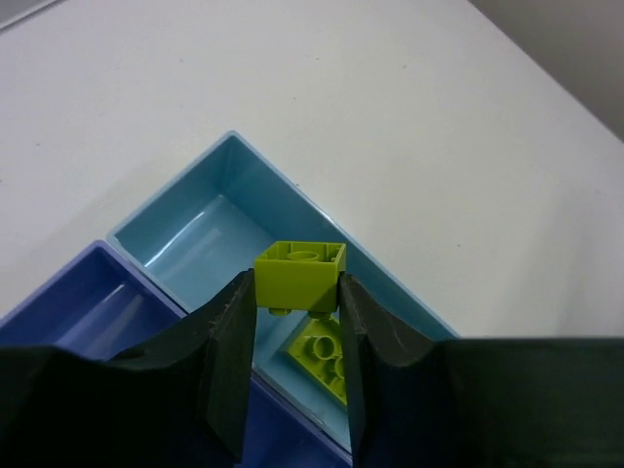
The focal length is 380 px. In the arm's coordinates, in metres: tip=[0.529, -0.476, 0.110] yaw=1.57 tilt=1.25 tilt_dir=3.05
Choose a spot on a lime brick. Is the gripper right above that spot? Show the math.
Lime brick: at (300, 268)
Where the gripper would land: (298, 281)
Gap right in the image ~ -0.001 m
Gap up in the image ~ 0.003 m
Image right, in the arm's axes = (cos(yaw), sin(yaw)) = (cos(1.57), sin(1.57)) = (0.001, 1.000)
Image up, in the arm's axes = (-sin(yaw), cos(yaw)) = (-1.000, 0.001)
Move = gap right * image right + gap up * image up = -0.001 * (0.001, 1.000) + 0.003 * (-1.000, 0.001) = (-0.003, -0.001) m
Goal = tip + move = (0.529, -0.476) + (-0.003, -0.001) = (0.526, -0.477) m
Distance to move = sqrt((-0.003)**2 + (-0.001)**2) = 0.003 m
Lined up (within 0.02 m)? 0.003 < 0.02, so yes
